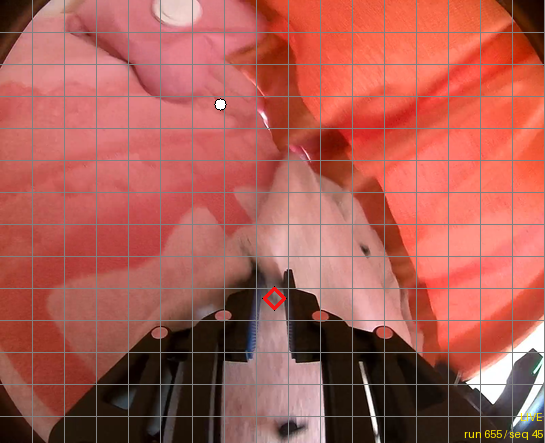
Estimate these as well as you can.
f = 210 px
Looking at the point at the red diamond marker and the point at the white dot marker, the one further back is the point at the white dot marker.
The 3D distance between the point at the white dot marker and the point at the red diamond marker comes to 168mm.
